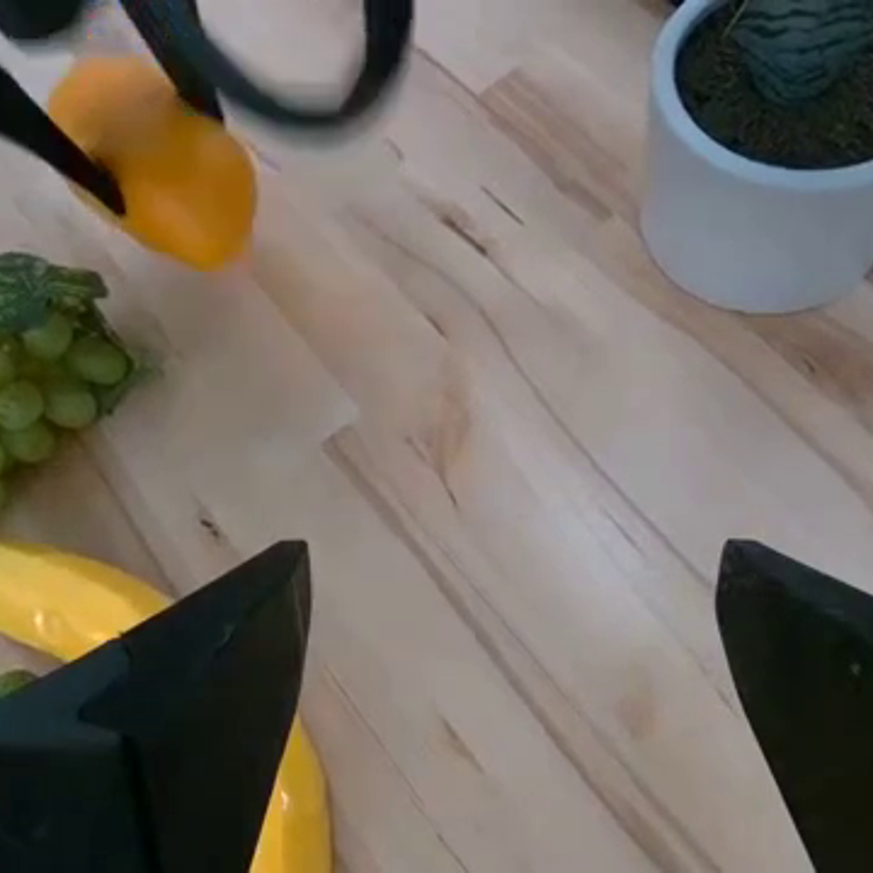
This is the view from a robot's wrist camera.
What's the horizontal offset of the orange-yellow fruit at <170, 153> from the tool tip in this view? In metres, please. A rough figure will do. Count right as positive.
-0.11
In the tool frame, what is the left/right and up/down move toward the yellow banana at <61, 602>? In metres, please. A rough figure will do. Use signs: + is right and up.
[-0.14, -0.09]
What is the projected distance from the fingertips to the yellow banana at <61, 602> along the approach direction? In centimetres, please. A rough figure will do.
13
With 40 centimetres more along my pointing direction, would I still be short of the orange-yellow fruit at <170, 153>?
No.
